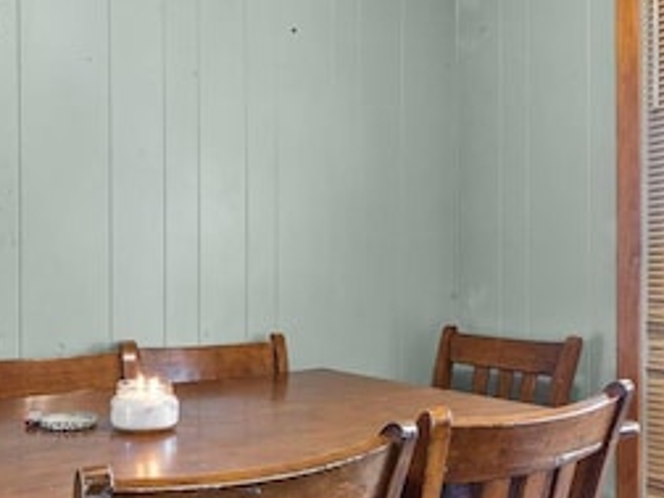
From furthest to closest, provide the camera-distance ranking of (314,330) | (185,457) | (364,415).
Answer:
(314,330) → (364,415) → (185,457)

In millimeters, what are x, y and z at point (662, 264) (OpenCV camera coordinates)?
(914, 44, 2581)

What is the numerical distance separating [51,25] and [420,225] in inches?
55.6

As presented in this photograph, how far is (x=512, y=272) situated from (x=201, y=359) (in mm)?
1126

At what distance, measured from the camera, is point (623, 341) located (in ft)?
8.72

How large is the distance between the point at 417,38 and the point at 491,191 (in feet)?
1.92

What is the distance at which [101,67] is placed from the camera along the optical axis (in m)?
2.41

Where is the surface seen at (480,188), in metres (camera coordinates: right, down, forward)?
(0.51, -0.21, 3.14)

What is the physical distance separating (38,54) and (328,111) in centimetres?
98

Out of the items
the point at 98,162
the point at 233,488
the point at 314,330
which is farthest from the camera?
the point at 314,330

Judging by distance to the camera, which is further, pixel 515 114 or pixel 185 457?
pixel 515 114

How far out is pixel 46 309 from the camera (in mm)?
2301

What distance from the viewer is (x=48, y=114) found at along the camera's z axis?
7.59ft

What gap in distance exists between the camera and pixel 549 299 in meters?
2.90

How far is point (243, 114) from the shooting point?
2.72 metres

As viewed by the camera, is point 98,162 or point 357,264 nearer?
point 98,162

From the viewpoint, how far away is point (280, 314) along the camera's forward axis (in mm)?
2788

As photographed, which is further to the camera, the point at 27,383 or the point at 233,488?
the point at 27,383

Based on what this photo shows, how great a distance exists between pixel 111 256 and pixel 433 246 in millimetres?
1201

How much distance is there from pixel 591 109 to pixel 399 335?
95 centimetres

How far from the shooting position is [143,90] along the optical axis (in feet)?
8.18

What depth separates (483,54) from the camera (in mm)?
3127

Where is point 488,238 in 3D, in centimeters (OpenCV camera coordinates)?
(53, -4, 311)
